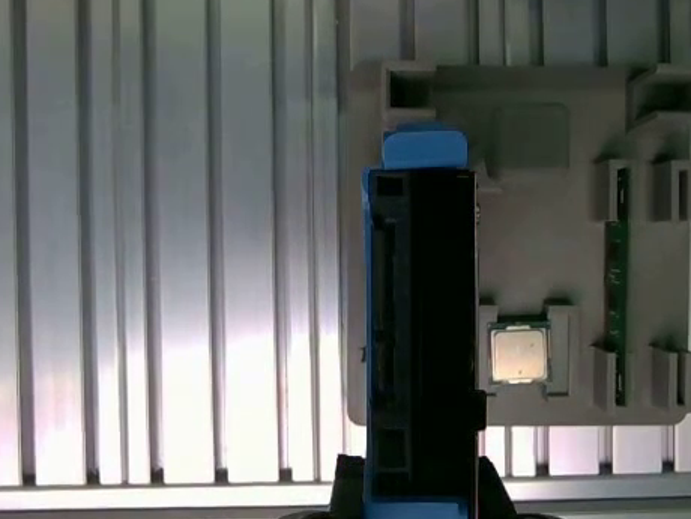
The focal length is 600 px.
chip (x, y): (519,354)
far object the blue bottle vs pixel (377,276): not in view
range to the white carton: no white carton in view
